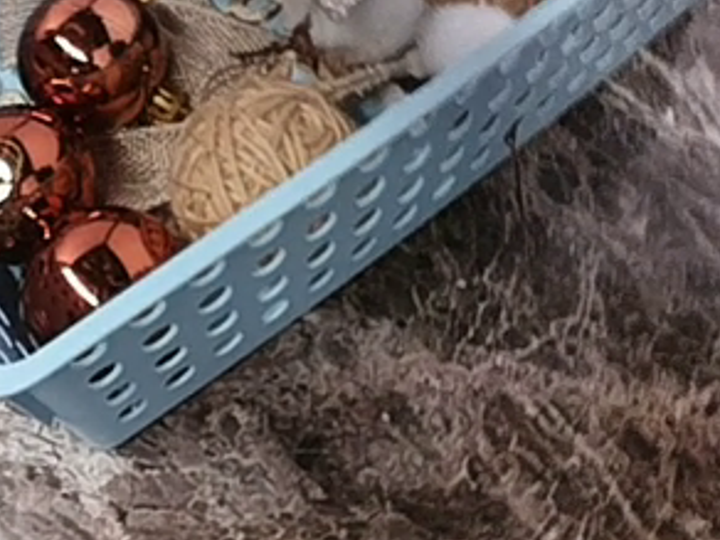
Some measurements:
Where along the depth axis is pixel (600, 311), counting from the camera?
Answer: 24.4 centimetres.
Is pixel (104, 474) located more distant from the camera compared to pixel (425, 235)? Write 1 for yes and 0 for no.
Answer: 0
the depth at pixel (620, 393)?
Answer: 23.4 centimetres.
